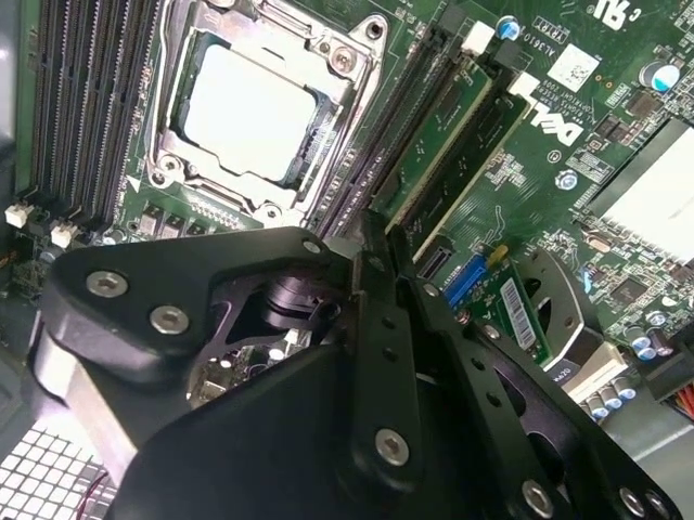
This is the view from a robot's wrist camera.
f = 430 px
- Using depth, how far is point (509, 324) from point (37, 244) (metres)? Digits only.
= 0.227
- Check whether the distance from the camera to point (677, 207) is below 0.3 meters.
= Yes
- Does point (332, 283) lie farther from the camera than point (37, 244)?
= No
